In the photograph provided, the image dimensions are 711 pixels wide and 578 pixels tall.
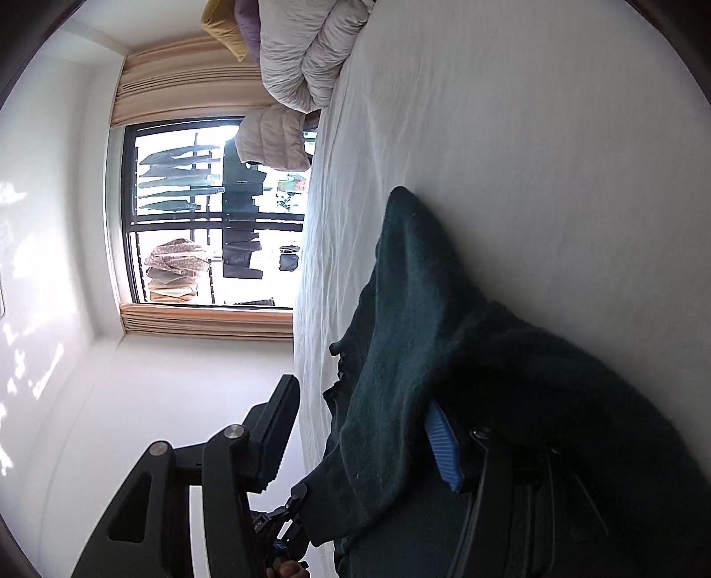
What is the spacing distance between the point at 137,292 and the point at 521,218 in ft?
12.299

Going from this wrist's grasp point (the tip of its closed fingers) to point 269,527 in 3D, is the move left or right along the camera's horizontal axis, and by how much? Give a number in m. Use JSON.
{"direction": "left", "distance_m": 0.112}

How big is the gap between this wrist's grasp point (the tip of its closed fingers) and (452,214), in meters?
0.121

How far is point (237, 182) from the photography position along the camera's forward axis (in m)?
2.810

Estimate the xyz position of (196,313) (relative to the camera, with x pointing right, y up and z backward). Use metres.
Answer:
(-1.636, -0.050, -2.490)

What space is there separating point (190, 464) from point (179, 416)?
2.223 metres

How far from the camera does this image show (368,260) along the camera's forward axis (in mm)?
328

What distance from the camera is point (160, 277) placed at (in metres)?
2.816

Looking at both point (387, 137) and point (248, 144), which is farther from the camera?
point (248, 144)

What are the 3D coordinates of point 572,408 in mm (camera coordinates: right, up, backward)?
(79, -37, -72)

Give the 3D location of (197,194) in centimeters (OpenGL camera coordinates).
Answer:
(-187.9, 135.5, -267.7)

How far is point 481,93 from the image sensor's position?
12.0 centimetres

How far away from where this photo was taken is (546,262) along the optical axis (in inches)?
3.76

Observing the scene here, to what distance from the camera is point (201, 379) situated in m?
2.111

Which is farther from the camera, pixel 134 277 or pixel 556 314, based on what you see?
pixel 134 277

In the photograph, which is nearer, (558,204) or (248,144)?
(558,204)

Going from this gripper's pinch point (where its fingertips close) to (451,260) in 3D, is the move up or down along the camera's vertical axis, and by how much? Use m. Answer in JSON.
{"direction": "up", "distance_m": 0.065}

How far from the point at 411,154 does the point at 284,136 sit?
207.4cm

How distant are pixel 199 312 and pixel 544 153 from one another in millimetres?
2942

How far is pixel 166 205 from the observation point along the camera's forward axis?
2563 mm

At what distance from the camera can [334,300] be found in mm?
490

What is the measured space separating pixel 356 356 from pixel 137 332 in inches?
128.26

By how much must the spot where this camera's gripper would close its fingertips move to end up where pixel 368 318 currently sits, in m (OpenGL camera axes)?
(0.013, 0.026, -0.161)

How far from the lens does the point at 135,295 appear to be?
2.581 meters

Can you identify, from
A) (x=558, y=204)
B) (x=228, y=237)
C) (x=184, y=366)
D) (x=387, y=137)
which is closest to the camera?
(x=558, y=204)

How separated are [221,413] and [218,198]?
2.406m

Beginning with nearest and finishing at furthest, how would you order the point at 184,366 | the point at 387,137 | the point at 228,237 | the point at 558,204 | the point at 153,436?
the point at 558,204
the point at 387,137
the point at 153,436
the point at 184,366
the point at 228,237
